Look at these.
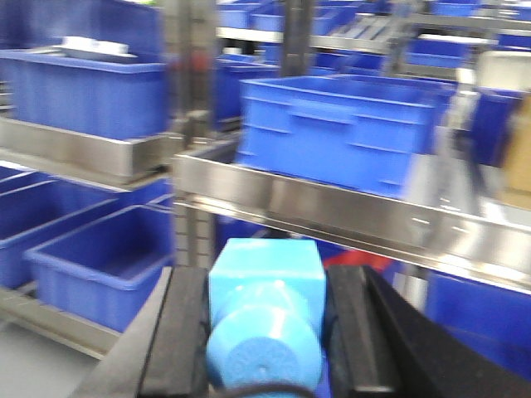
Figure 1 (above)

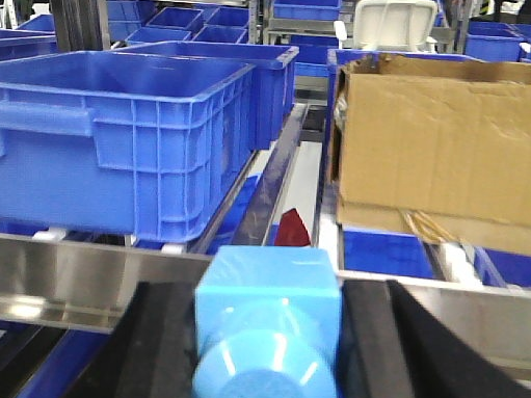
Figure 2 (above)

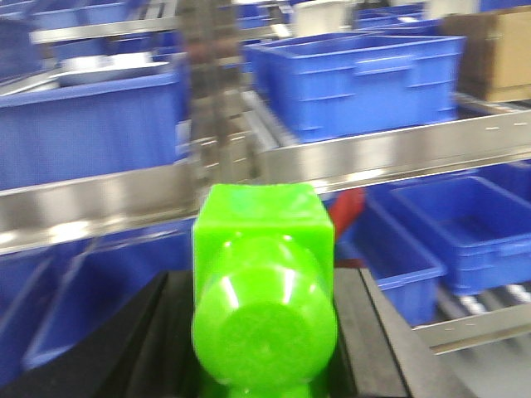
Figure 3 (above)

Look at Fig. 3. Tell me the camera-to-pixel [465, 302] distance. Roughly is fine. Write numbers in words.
one hundred twelve centimetres

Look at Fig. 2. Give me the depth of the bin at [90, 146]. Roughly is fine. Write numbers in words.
fifty-three centimetres

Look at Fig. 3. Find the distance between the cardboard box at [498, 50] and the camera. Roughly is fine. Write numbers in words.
ninety-two centimetres

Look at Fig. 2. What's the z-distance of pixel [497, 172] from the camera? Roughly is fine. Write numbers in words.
fifty-six centimetres

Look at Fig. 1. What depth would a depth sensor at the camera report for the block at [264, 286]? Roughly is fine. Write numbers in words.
ten centimetres

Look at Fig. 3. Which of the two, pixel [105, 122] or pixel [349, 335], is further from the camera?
pixel [105, 122]

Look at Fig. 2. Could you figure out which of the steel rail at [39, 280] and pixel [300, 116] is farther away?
pixel [300, 116]

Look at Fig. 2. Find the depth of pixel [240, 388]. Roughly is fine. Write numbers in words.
nine centimetres

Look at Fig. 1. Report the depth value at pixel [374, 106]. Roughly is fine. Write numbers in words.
sixty-four centimetres

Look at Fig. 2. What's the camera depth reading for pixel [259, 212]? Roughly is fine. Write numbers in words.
sixty-three centimetres

